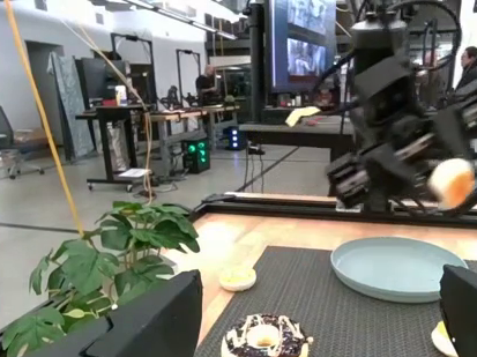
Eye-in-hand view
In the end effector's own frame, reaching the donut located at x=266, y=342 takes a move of 3 cm to the left, 18 cm down and 19 cm forward.
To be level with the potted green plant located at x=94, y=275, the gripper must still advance 21 cm.
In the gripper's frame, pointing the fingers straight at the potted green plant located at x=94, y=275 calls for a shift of 19 cm to the left and 12 cm down.
